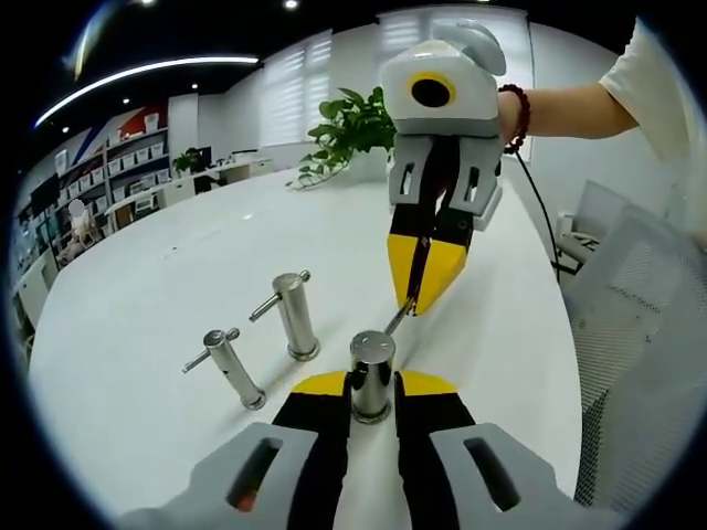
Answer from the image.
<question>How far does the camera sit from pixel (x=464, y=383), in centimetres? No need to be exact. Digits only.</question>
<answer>14</answer>
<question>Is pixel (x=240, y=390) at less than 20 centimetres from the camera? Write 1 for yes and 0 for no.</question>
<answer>1</answer>
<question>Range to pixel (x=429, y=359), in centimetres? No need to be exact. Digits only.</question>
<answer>16</answer>
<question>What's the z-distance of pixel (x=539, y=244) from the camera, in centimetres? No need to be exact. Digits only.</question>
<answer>37</answer>
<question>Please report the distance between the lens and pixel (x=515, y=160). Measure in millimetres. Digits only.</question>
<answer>1676</answer>
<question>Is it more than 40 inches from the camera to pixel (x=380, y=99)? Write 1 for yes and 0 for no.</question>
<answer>0</answer>
